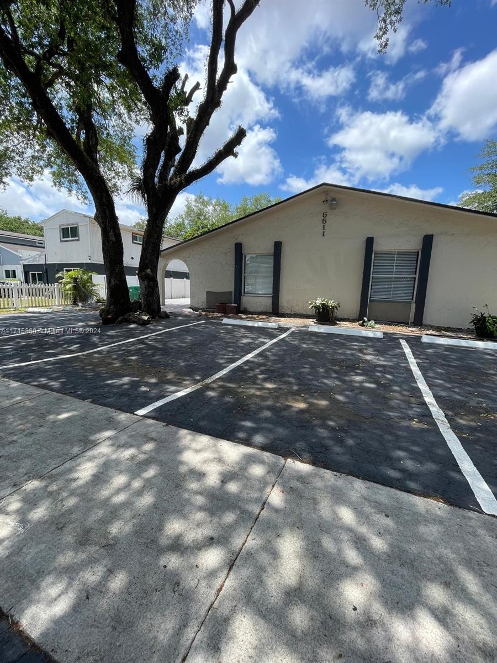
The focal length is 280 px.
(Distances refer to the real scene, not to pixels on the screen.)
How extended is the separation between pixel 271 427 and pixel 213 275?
1023cm

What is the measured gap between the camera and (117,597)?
127 cm

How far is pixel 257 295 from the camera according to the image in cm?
1148

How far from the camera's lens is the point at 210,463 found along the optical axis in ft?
7.23

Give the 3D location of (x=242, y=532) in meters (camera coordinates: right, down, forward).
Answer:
(-0.03, 1.13, 1.60)

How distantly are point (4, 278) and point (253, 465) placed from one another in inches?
1395

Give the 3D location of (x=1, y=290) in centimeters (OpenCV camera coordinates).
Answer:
(-1151, -189, 1329)

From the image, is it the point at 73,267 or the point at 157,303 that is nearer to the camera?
the point at 157,303

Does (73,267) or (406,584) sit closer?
(406,584)

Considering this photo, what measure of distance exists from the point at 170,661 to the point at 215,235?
39.8 ft

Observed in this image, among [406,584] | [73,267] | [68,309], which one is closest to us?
[406,584]

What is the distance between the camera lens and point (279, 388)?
3.78 meters

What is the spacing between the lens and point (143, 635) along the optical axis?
1133 mm

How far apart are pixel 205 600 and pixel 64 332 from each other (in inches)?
307

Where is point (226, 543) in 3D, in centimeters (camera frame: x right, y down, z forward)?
(-12, 114, 153)

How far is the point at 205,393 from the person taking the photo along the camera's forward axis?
3.59m

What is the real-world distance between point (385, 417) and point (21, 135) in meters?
15.6

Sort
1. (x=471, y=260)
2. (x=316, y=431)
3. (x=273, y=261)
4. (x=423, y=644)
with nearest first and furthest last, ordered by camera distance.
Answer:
(x=423, y=644) < (x=316, y=431) < (x=471, y=260) < (x=273, y=261)

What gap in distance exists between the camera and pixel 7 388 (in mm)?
3732

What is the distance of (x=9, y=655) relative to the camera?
1.08m

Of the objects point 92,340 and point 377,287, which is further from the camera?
point 377,287

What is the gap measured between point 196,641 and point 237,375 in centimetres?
319

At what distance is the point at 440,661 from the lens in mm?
1050
